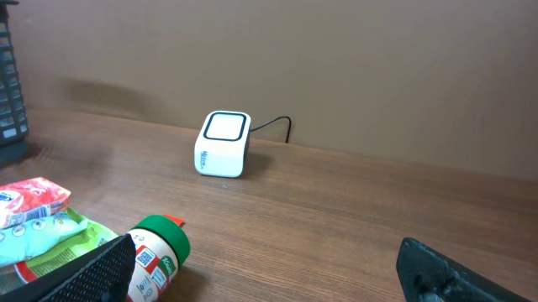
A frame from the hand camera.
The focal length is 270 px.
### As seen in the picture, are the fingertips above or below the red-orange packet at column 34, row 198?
below

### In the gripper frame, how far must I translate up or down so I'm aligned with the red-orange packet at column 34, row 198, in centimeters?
down by 10.3 cm

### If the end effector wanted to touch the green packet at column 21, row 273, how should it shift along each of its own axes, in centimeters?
left by 25.3 cm; down by 16.0 cm; forward by 12.7 cm

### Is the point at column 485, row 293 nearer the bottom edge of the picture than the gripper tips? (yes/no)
yes

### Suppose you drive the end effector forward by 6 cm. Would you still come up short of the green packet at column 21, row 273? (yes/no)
yes

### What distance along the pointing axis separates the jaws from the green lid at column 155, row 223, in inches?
about 5.4 in

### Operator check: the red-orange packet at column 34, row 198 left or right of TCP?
left

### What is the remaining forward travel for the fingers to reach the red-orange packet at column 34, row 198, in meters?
about 0.177 m

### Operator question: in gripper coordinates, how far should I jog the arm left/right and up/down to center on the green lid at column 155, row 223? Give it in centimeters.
left by 10.8 cm; down by 10.3 cm

